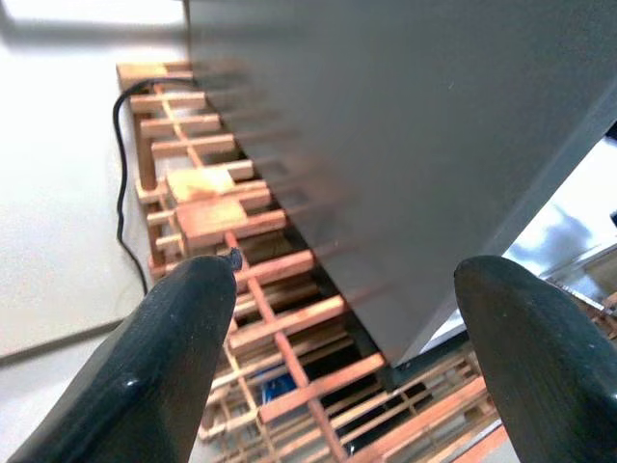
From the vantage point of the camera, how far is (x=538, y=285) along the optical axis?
77 mm

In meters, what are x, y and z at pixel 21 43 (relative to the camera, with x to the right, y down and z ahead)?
(-0.273, -0.179, 0.369)

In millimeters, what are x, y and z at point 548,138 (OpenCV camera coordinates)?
(77, -31, 126)

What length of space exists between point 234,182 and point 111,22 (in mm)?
220

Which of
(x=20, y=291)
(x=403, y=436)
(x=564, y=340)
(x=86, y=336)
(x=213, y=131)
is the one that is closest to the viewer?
(x=564, y=340)

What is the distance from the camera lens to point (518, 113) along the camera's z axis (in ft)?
0.432

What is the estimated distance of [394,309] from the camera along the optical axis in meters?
0.226

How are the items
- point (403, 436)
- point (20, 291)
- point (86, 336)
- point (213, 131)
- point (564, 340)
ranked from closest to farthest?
point (564, 340), point (403, 436), point (213, 131), point (20, 291), point (86, 336)

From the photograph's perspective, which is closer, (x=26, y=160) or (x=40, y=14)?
(x=40, y=14)

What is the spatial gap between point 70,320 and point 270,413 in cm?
62.6

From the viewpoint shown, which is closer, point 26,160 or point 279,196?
point 279,196

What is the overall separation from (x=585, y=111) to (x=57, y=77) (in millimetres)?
467

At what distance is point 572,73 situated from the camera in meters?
0.115

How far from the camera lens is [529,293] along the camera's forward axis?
7.5cm

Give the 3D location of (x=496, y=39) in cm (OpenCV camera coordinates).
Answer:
(6.2, -6.5, 13.1)

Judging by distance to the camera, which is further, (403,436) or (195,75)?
(195,75)

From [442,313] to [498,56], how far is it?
123 millimetres

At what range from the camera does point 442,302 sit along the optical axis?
0.626 ft

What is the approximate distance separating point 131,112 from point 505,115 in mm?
434

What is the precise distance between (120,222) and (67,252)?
0.313 ft

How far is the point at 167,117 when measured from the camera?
1.351 ft

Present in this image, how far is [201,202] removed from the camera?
0.312 meters

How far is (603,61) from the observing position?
0.109m
